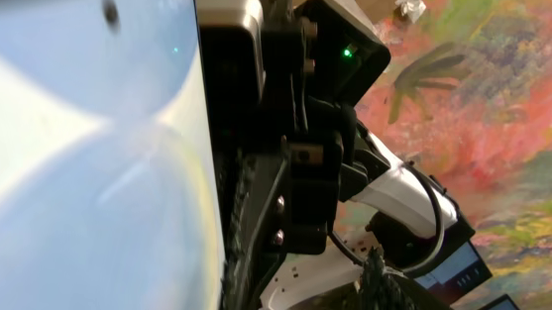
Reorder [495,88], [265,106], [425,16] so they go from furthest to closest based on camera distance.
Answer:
1. [495,88]
2. [425,16]
3. [265,106]

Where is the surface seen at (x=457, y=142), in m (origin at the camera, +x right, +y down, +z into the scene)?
(0.670, -0.047, 1.180)

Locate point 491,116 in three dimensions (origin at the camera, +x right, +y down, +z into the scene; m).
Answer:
(0.761, -0.137, 1.128)

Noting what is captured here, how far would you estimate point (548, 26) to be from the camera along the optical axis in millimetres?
942

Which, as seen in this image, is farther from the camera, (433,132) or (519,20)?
(433,132)

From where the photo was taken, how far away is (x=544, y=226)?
1.703 meters

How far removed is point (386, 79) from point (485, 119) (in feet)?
1.503

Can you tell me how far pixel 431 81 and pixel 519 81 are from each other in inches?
13.03

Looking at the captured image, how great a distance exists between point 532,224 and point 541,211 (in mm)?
107

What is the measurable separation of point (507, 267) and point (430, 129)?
57.58 inches

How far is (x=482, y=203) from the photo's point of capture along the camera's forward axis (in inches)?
57.48

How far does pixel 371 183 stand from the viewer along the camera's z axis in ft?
1.041

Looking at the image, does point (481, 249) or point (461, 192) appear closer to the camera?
point (461, 192)

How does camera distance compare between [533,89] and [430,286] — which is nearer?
[533,89]

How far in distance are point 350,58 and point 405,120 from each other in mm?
954

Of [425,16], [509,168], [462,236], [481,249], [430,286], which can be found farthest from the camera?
[481,249]

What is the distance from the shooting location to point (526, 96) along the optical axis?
43.26 inches

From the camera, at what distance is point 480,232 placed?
1.620m

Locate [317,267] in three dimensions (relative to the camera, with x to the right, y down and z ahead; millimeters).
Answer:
(60, 163, 462)

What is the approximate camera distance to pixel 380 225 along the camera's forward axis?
0.446 meters

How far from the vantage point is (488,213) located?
1524 mm

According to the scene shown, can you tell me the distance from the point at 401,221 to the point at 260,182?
11.64 inches

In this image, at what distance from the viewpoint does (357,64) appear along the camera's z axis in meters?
0.206
